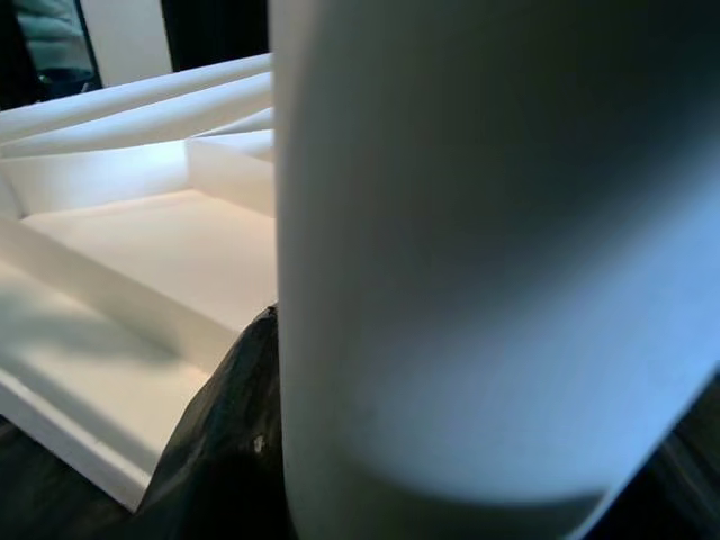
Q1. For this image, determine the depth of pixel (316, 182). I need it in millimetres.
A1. approx. 57 mm

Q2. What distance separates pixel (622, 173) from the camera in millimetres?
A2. approx. 47 mm

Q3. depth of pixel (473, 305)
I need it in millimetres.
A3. approx. 53 mm

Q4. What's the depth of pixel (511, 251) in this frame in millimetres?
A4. approx. 50 mm

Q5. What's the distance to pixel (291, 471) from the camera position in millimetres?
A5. approx. 62 mm

